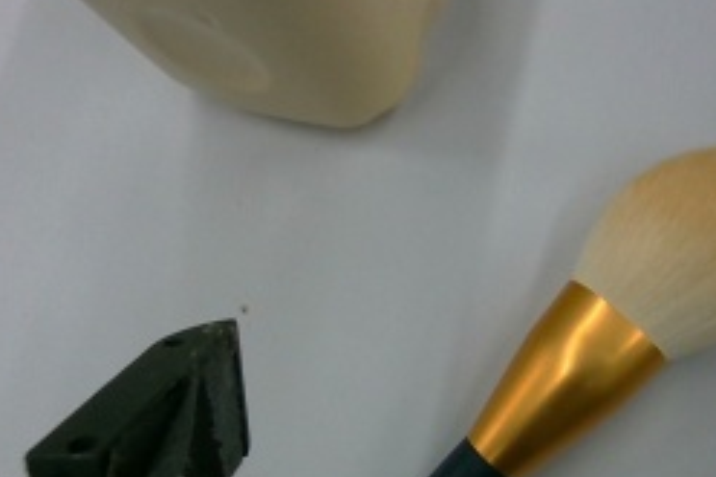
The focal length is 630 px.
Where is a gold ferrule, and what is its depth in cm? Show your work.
Pixel: (587, 359)
Edge pixels: (498, 470), (621, 317)
Span in the image = √((621 - 498)² + (470 - 317)²) = 196 px
Real span ≈ 4.4 cm
Distance from the camera = focal length · real span / span in the image = 630 · 4.4 / 196 = 14.1 cm
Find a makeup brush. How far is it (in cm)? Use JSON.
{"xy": [685, 273], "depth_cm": 13.3}
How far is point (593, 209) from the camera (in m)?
0.169
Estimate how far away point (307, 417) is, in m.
0.171
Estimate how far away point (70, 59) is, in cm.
21.9
